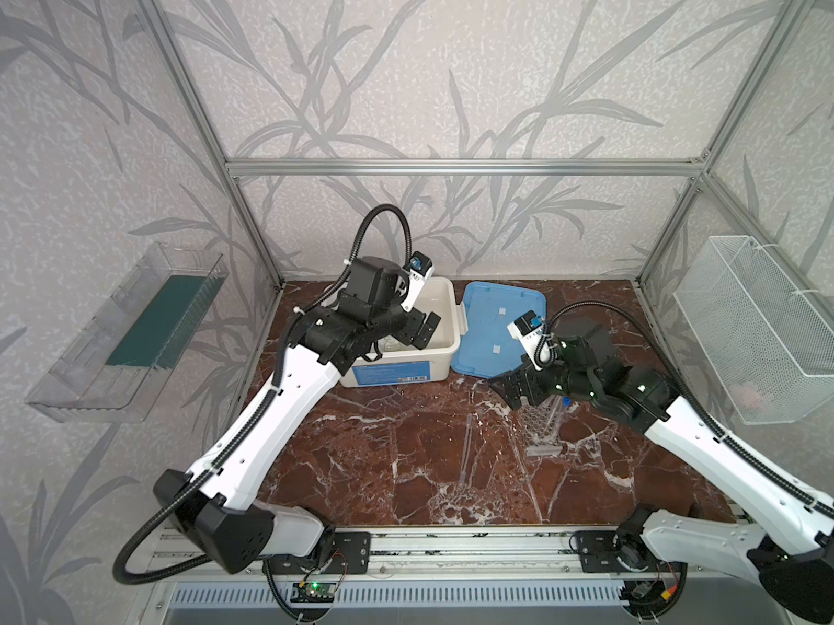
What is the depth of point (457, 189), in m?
1.044
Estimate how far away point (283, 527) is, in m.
0.537
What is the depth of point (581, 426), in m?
0.930
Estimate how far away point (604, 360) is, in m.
0.533
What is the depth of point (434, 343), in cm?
107.9
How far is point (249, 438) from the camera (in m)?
0.417
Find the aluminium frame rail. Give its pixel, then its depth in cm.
(234, 168), 95.5 cm
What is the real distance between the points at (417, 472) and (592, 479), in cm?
38.8
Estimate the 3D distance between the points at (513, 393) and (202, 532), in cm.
43.7
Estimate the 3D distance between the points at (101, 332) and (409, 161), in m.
0.715
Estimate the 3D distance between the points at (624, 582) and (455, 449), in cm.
40.4
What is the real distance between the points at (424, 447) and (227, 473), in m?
0.543
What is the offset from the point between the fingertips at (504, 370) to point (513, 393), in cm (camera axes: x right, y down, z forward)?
-0.2, 2.1, -10.2
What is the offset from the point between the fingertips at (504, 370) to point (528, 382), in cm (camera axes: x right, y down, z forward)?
2.3, 0.3, -10.6
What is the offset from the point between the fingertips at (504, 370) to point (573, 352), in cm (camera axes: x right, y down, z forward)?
6.9, -5.3, -18.3
